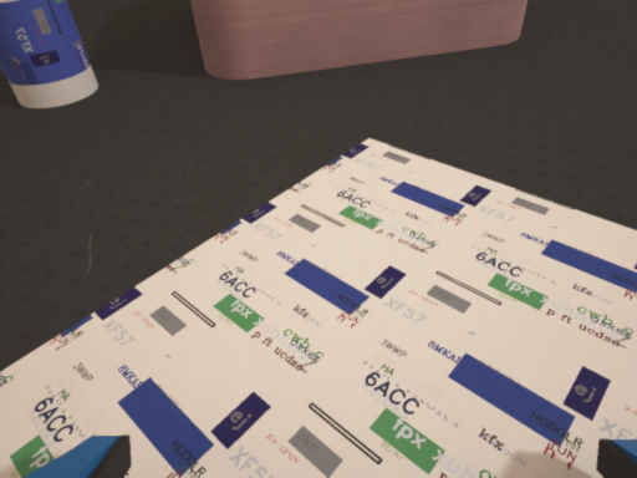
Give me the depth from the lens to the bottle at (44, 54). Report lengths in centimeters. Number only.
26.9
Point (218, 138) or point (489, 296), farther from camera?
point (218, 138)
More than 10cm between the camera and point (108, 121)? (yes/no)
Yes.
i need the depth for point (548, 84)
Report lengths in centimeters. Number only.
27.2
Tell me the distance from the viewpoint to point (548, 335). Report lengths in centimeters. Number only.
13.2
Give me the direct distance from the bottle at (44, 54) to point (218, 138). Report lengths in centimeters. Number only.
12.8
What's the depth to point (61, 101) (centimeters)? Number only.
28.7
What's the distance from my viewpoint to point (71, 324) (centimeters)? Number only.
14.6
